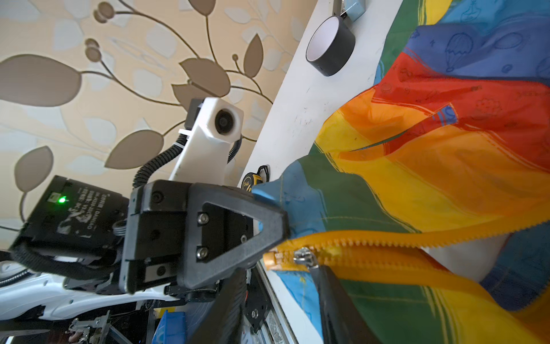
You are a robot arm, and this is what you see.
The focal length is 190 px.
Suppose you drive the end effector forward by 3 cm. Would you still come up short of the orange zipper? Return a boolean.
false
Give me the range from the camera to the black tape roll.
roughly 34.9 cm
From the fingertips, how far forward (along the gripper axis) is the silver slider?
roughly 1.4 cm
